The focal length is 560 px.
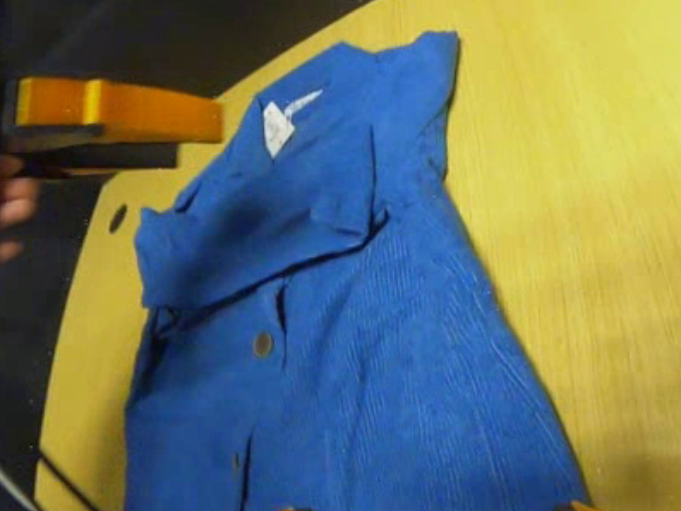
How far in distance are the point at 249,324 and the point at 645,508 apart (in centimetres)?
35.2

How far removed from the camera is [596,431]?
0.240m

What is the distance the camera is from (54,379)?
2.708ft

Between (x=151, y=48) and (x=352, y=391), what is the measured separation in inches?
23.99

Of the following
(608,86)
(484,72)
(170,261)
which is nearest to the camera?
(608,86)

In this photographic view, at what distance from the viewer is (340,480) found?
314 millimetres

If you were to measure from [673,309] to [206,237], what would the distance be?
0.466 metres

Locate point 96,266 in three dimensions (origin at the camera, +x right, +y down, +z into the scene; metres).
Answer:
(-0.418, 0.016, 0.871)

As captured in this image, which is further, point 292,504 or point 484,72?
point 484,72

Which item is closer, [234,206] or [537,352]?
[537,352]

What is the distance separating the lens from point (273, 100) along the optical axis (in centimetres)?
64.0

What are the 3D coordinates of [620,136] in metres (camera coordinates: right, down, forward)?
(0.179, -0.091, 0.314)

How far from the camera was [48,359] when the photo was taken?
118.8 cm

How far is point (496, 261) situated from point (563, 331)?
7.3 centimetres

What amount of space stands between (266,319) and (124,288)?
1.247 ft

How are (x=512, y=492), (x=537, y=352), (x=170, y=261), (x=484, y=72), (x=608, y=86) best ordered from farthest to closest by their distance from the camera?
(x=170, y=261), (x=484, y=72), (x=608, y=86), (x=537, y=352), (x=512, y=492)

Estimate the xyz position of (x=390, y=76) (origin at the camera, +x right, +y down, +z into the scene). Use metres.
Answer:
(0.044, -0.192, 0.488)

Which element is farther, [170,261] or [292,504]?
[170,261]

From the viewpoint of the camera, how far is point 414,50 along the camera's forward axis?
47.6cm

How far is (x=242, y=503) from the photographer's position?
36.0 cm

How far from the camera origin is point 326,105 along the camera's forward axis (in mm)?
551

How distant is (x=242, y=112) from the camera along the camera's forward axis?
715 mm

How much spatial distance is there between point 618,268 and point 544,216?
6.6 centimetres
